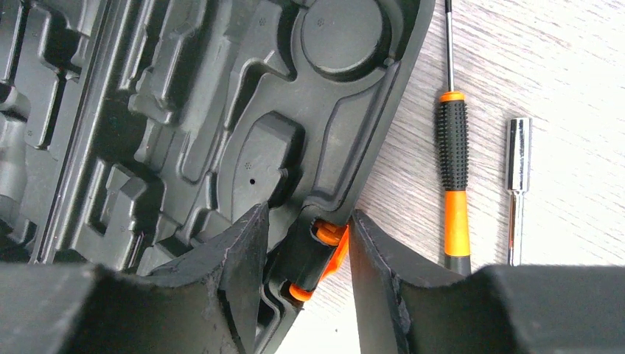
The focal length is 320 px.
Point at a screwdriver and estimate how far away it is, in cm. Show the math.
Pixel: (452, 140)
Edge pixels: (437, 138), (466, 137)
Apparent size = √((466 - 437)² + (138 - 137)²) = 29 px
Physical size ≈ 1.3 cm
Distance from the camera = focal length × physical size / apparent size = 320 × 1.3 / 29 = 14.3 cm
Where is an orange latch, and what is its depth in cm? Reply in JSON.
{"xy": [332, 235], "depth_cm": 12.8}
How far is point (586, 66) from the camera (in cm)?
14.1
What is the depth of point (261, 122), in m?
0.146
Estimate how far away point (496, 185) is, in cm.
15.6
